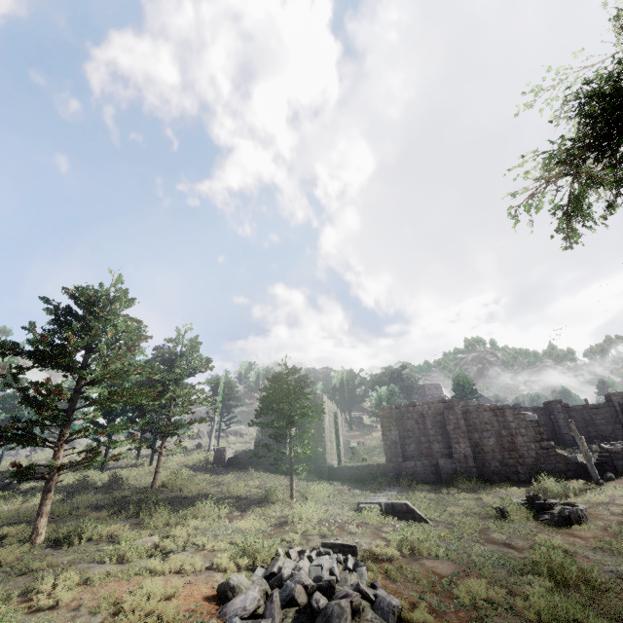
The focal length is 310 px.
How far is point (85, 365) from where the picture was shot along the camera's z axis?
14.0m

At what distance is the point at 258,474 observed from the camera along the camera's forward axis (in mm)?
23344

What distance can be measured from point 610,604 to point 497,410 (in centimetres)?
1676

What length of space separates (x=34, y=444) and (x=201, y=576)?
773 centimetres

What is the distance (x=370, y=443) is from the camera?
139 ft

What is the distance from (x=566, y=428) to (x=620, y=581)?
77.1 ft

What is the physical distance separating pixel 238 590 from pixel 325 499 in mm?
11731

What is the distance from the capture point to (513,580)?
9.08 metres

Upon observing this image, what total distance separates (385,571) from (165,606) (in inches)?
246

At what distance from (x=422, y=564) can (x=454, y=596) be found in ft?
5.69

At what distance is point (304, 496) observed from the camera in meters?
17.6

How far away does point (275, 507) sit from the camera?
50.6 feet

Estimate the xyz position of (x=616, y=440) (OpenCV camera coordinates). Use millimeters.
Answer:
(23742, 10035, 24234)

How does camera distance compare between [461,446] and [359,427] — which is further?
[359,427]

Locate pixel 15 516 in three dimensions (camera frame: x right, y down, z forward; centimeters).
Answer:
(-1343, 928, 1411)

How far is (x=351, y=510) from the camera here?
15430 millimetres

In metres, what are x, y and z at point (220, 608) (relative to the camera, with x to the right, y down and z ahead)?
(-1.92, 6.29, 6.59)

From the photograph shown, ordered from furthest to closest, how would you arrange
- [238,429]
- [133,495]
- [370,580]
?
[238,429] → [133,495] → [370,580]

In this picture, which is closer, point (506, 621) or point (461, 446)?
point (506, 621)

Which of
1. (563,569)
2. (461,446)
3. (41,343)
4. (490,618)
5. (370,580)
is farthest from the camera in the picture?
(461,446)

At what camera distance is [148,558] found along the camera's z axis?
9734 millimetres

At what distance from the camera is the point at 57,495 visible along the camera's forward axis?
18.1 meters

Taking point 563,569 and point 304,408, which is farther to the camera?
point 304,408
